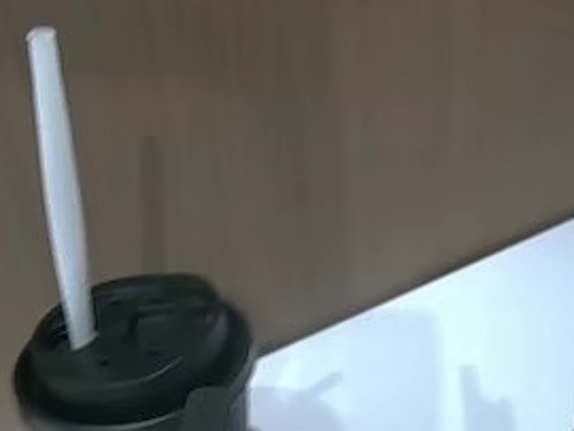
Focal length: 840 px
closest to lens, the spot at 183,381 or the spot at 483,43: the spot at 183,381
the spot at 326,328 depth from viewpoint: 512mm
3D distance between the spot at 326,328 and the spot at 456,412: 110mm
